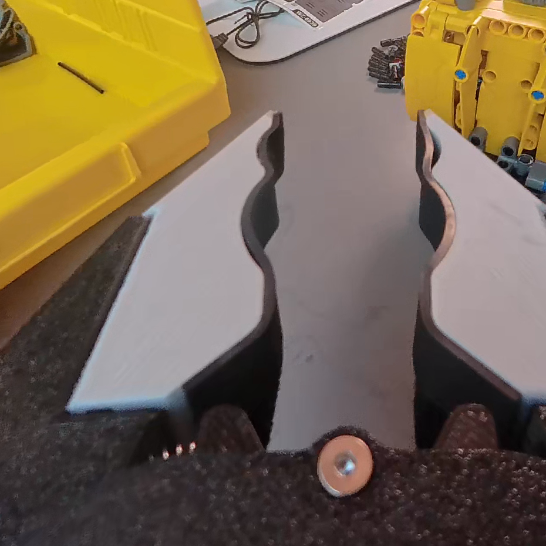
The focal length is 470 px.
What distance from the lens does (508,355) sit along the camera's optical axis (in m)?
0.067

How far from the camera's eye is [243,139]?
0.386 feet

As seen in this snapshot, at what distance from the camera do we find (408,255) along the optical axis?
225 mm

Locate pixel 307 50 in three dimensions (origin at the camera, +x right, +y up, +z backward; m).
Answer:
(0.026, 0.173, -0.340)

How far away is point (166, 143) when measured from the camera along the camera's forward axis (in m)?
0.248

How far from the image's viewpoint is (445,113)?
0.199 meters

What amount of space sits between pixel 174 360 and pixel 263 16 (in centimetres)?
36.1

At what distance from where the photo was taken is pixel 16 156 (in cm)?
31.0

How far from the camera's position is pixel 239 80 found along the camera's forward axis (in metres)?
0.331

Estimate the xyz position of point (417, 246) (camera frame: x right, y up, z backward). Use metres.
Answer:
(0.071, 0.014, -0.226)

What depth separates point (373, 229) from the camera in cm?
23.7
